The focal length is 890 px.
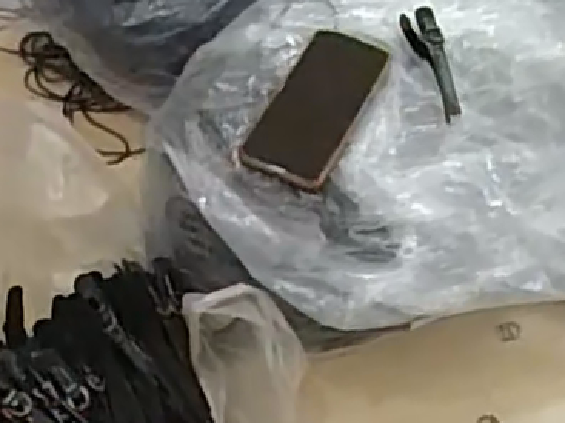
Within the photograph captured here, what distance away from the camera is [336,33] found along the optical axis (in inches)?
32.47

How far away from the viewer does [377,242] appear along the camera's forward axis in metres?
0.702

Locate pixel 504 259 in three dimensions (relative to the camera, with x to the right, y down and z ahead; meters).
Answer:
(0.178, 0.038, 0.714)

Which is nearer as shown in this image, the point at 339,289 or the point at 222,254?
the point at 339,289

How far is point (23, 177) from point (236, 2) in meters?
0.280

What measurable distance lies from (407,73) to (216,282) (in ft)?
0.848

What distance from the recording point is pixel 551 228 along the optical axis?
72.0 centimetres

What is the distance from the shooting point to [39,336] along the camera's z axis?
749 mm

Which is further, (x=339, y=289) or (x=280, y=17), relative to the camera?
(x=280, y=17)

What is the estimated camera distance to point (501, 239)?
2.344ft

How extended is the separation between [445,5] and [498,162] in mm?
206

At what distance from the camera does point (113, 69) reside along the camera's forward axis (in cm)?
95.4

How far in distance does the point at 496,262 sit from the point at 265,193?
0.196 meters

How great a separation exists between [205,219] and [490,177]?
239 millimetres

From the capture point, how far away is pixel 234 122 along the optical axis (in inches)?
30.02

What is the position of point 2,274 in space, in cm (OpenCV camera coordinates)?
(-25.4, 5.7, 80.7)

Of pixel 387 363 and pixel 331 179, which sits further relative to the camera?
pixel 387 363

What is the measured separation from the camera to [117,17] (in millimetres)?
881

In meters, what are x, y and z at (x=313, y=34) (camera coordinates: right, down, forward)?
(0.029, -0.164, 0.822)

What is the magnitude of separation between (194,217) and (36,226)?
155mm

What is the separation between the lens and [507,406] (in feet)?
2.669
